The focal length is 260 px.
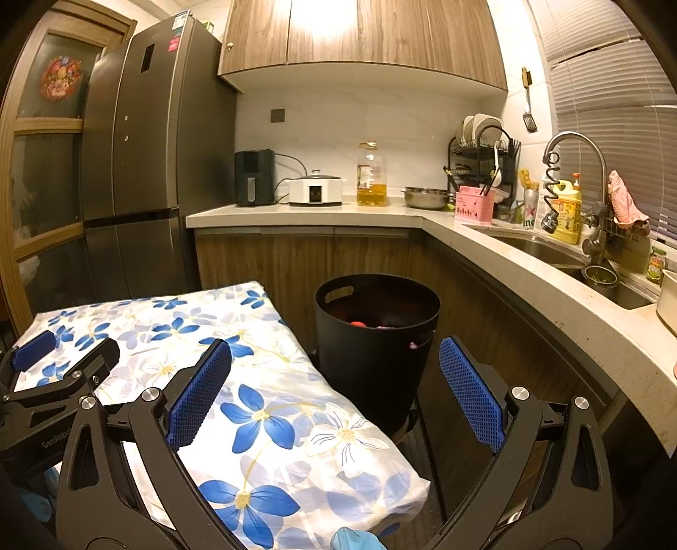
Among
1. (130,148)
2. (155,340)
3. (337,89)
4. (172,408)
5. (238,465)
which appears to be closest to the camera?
(172,408)

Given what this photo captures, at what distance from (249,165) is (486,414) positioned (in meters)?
1.351

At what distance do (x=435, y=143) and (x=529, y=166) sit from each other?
61.4 cm

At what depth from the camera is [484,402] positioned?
0.070m

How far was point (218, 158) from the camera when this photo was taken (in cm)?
118.9

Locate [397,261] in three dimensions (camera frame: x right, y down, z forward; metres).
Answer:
(0.245, -0.029, 1.004)

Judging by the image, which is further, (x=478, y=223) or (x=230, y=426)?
(x=478, y=223)

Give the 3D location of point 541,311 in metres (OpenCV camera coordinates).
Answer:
(0.295, 0.061, 0.277)

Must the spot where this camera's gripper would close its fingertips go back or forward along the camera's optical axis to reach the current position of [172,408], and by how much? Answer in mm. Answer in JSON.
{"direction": "back", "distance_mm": 66}

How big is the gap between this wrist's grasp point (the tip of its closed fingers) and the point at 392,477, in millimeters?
198

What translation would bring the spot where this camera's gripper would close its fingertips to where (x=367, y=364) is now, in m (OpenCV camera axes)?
(0.046, 0.105, 0.235)

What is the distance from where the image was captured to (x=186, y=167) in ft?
2.985

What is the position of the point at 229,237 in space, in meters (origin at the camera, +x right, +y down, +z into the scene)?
(-0.431, -0.129, 0.991)

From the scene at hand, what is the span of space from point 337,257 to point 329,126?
84.2 centimetres

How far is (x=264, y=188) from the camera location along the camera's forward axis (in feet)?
4.038

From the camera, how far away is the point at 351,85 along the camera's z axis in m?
1.231

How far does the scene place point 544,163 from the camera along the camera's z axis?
2.466ft

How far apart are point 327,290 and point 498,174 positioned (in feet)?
3.190

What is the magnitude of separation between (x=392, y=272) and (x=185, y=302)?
75.7 centimetres

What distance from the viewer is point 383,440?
25.1cm

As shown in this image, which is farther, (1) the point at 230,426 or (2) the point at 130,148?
(2) the point at 130,148

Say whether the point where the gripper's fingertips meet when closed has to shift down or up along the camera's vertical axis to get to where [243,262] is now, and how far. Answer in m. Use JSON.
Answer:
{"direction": "up", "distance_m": 0.062}

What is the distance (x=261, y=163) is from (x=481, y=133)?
3.608ft

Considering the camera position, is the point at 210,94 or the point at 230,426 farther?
the point at 210,94

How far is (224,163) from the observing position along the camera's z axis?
125.7 cm

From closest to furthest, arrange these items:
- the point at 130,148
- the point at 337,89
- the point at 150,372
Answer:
the point at 150,372 < the point at 130,148 < the point at 337,89

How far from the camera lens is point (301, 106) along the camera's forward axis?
1.292 metres
